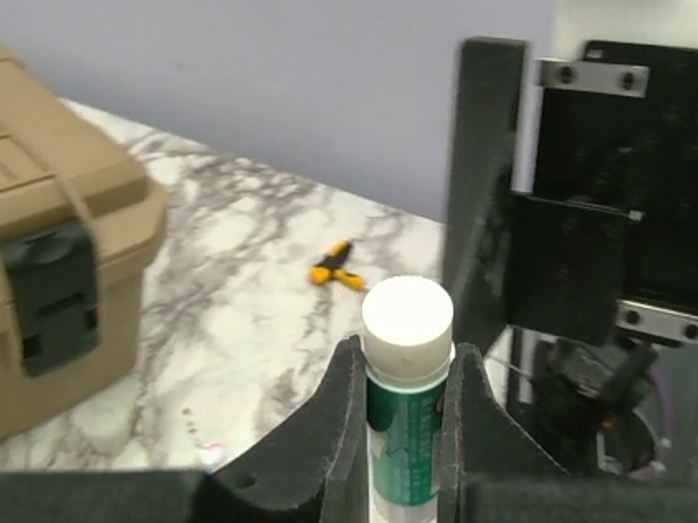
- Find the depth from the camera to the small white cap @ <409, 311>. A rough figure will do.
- ~12cm
